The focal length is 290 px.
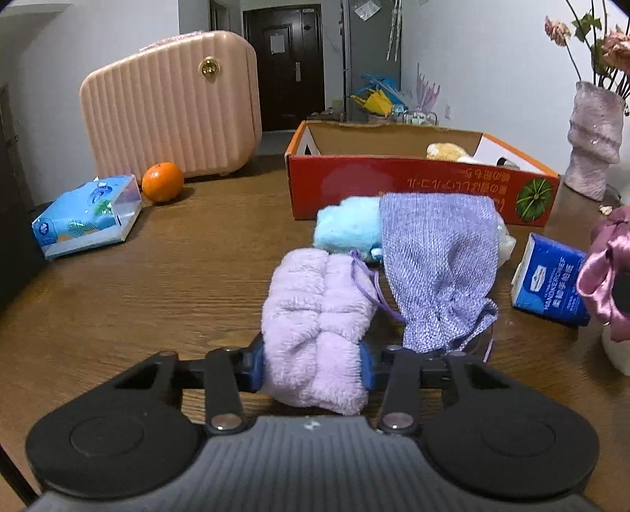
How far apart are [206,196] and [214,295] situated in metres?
0.21

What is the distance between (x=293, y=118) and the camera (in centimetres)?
428.8

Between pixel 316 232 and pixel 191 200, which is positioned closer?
pixel 316 232

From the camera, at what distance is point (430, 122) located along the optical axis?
5.562 feet

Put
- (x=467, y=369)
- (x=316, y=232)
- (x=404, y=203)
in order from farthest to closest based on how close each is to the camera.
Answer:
(x=316, y=232) → (x=404, y=203) → (x=467, y=369)

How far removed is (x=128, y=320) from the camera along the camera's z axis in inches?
7.76

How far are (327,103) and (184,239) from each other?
4.60 m

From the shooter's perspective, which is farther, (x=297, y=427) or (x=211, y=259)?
(x=211, y=259)

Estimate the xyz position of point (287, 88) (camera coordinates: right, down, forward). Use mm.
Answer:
(-410, -2710, 3976)

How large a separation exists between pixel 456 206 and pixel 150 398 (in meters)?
0.21

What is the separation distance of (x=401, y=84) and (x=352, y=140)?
2.56m

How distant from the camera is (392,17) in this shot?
2009mm

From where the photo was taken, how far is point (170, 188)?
1.198ft

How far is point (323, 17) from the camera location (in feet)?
10.68

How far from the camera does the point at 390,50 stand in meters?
2.23

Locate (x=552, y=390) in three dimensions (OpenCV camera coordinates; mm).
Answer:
(153, 81, 128)

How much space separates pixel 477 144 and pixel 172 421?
0.57 metres

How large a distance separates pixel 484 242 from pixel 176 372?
0.617ft

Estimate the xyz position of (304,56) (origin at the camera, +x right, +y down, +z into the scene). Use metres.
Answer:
(-0.145, -3.143, 3.664)

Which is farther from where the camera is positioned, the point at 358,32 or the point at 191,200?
the point at 358,32

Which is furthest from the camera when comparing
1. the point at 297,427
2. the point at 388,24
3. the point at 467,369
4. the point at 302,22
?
the point at 302,22

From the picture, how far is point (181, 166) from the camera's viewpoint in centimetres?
41.4

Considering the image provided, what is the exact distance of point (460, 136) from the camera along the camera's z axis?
1.438 ft
